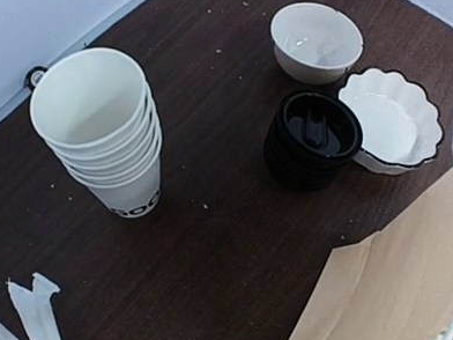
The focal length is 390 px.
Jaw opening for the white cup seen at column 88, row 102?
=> 0.087 m.
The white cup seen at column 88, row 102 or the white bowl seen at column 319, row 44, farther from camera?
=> The white bowl.
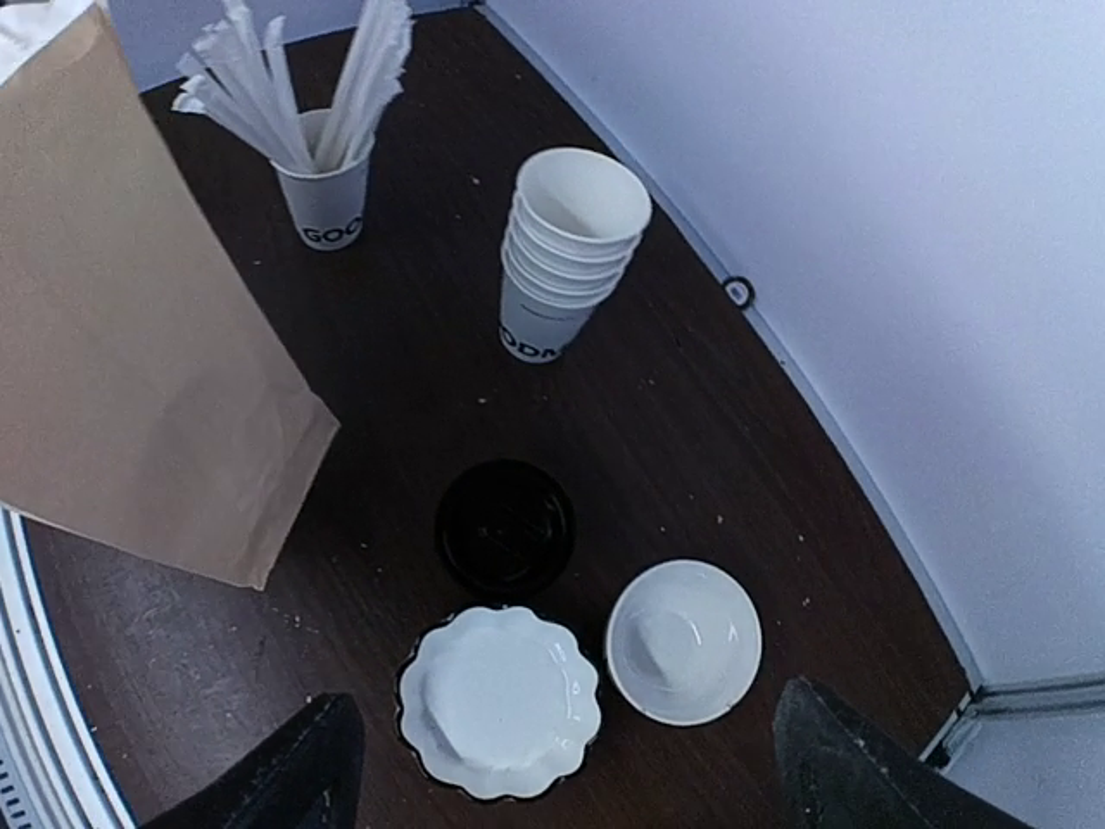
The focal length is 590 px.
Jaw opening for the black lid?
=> 0.087 m.
